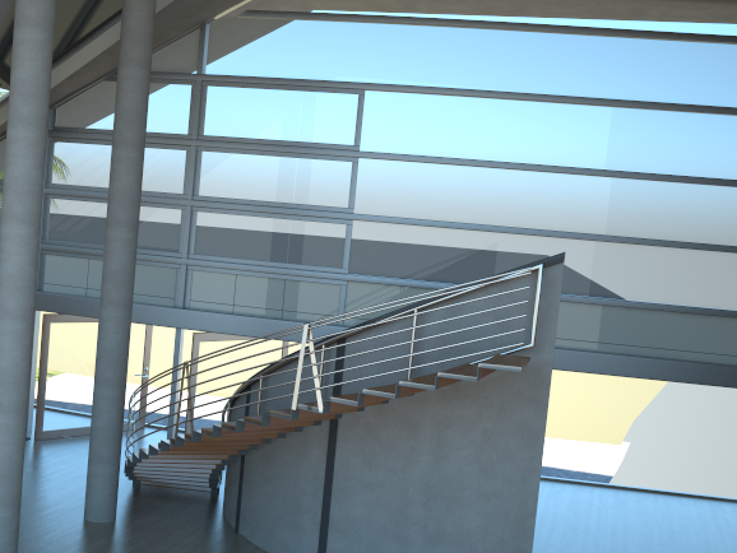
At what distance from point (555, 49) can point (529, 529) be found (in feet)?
25.4

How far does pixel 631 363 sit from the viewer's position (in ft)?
52.3

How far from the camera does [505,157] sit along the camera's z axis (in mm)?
16194

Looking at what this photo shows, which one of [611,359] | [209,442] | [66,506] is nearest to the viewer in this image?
[209,442]

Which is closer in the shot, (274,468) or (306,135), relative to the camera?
(274,468)

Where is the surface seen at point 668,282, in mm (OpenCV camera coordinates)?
(4140, 88, 16181)

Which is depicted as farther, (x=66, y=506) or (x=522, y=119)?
(x=522, y=119)

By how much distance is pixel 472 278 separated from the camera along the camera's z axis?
16293 mm

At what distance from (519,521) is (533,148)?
6.76 metres

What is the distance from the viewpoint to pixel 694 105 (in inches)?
630

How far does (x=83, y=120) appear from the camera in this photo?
56.6 feet

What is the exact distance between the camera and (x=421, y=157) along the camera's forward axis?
639 inches

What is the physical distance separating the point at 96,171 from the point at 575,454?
977 cm

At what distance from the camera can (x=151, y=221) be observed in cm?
1701

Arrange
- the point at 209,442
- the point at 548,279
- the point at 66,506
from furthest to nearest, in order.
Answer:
the point at 66,506 > the point at 209,442 > the point at 548,279

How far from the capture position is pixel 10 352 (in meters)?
10.6

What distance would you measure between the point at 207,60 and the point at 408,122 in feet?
10.4

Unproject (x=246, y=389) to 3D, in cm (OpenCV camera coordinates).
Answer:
(-143, 133, 1321)

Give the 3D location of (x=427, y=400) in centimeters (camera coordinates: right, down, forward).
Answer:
(58, 122, 1117)

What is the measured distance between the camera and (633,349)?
1621cm

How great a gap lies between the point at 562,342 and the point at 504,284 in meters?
5.61

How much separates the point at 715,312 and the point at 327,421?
678 cm

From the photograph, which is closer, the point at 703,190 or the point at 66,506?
the point at 66,506
